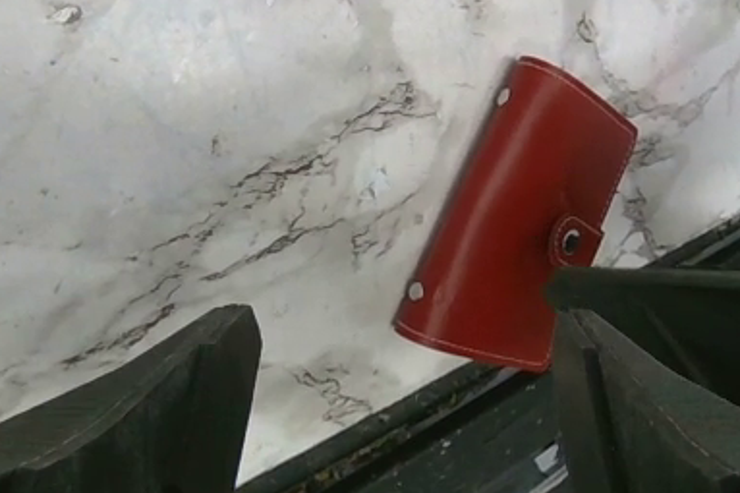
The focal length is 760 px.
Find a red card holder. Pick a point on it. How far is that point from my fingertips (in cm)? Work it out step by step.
Where the fingertips would meet: pixel (403, 326), depth: about 14.9 cm
Red card holder: pixel (543, 167), depth: about 26.6 cm
Forward = object depth - fingertip depth = 26.6 - 14.9 = 11.7 cm
Right of the fingertips: about 4.4 cm
Down from the fingertips: about -4.1 cm
Straight-line distance = sqrt(forward^2 + right^2 + down^2) = sqrt(11.7^2 + 4.4^2 + (-4.1)^2) = 13.2 cm
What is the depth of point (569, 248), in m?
0.283
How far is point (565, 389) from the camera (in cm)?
14.0
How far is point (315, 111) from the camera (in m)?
0.216
